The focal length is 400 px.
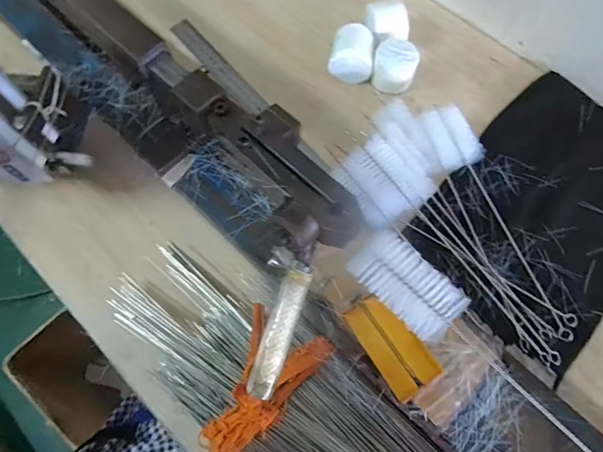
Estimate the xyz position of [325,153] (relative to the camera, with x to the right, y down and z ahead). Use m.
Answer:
(0.025, -0.074, 0.410)

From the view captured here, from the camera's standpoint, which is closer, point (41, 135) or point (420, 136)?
point (41, 135)

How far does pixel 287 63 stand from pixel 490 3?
0.274 m

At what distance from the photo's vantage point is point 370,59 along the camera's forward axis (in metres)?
0.485

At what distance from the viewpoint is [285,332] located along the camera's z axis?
0.263m

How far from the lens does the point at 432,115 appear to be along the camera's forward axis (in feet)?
1.470

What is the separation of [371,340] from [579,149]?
1.127ft

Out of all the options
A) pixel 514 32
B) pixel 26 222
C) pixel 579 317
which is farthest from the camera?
pixel 514 32

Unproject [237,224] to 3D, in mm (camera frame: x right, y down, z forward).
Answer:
(-64, -2, 395)

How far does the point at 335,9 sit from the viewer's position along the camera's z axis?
1.842 ft

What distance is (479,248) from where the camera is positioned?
41.2 cm

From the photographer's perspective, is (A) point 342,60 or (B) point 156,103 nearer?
(B) point 156,103

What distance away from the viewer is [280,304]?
26.4cm

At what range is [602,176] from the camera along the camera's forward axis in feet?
1.481

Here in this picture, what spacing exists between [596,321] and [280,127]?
365 millimetres

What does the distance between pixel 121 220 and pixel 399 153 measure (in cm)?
30.8

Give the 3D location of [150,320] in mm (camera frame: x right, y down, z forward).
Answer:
(-143, 90, 379)

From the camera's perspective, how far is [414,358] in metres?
0.336

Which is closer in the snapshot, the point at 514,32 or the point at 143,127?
the point at 143,127

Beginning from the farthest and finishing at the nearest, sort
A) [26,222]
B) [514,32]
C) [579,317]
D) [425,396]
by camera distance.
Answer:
1. [514,32]
2. [26,222]
3. [579,317]
4. [425,396]

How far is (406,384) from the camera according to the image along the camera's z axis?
1.083ft

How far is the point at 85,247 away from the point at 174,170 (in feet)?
0.441
